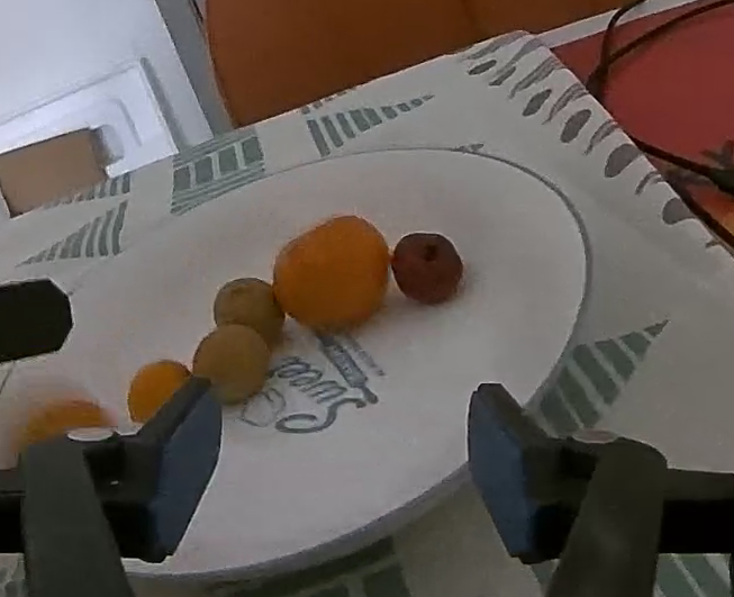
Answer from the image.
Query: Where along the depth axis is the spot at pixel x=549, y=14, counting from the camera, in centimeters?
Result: approximately 74.2cm
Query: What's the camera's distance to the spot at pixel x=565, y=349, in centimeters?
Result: approximately 21.2cm
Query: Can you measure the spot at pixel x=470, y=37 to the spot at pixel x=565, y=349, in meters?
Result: approximately 0.602m
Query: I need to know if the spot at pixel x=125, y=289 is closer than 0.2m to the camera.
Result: no
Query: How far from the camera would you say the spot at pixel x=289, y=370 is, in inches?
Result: approximately 11.9in
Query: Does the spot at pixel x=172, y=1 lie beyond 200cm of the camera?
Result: no
